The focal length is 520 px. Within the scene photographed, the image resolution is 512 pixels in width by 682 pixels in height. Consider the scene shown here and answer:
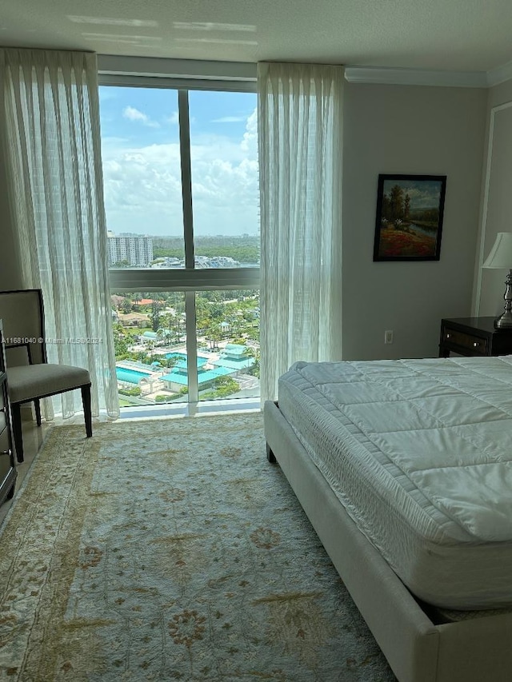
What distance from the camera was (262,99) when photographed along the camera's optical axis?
3979 mm

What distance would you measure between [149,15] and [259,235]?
1737 millimetres

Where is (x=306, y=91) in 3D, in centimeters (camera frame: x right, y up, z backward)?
(39, 193, -403)

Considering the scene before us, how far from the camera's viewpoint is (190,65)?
3.92 metres

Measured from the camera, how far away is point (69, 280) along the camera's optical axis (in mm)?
3959

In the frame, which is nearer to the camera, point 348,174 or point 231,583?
point 231,583

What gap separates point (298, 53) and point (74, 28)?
1.54 meters

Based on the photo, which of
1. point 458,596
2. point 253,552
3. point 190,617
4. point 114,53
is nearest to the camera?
point 458,596

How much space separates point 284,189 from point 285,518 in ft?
8.43

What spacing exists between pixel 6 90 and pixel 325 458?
3.38 meters

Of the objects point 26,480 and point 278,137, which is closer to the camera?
point 26,480

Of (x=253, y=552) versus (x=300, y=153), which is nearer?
(x=253, y=552)

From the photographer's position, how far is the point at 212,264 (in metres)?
4.37

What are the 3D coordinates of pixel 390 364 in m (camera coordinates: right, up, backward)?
(0.79, -0.14, -3.05)

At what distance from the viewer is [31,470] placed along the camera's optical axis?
3221 millimetres

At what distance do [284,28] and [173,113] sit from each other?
1.18 m

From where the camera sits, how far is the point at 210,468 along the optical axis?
3.22 meters

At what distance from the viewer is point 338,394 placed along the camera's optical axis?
8.30 feet

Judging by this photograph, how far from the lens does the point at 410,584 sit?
4.99ft

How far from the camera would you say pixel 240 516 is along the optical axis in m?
2.66

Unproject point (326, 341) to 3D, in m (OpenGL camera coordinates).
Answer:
(0.59, 0.00, -4.42)

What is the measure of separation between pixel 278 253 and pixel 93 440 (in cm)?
200

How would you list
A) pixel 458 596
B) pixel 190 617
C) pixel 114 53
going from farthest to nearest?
pixel 114 53
pixel 190 617
pixel 458 596
